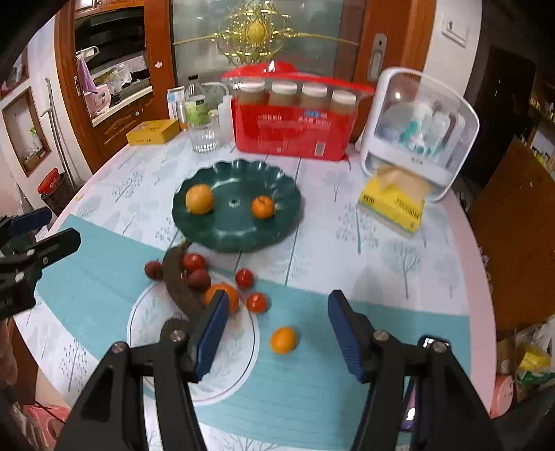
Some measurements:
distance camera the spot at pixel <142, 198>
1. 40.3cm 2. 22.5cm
1. 40.3cm
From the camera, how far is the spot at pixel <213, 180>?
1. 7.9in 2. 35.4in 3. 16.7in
3. 16.7in
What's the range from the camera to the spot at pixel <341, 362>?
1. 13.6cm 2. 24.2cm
2. 24.2cm
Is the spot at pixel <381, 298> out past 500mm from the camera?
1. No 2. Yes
1. No
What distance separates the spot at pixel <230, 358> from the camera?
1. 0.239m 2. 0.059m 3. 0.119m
1. 0.239m
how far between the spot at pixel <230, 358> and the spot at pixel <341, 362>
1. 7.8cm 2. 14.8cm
2. 14.8cm
